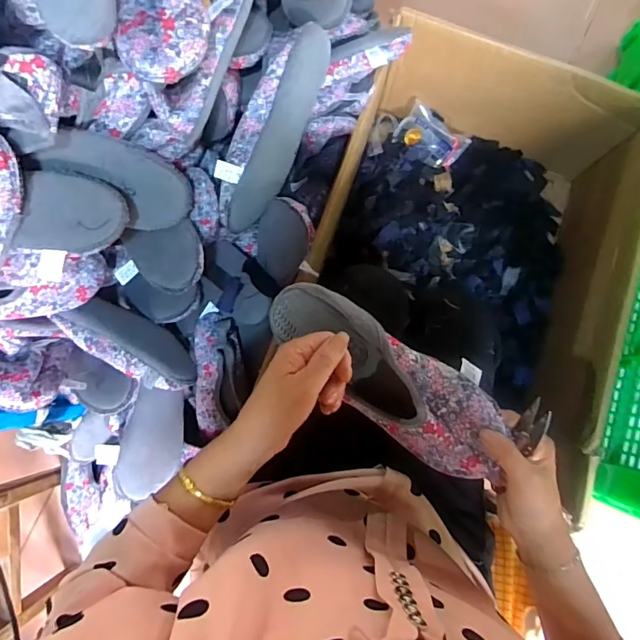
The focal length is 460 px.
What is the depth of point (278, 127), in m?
0.551
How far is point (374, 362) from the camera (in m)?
0.411
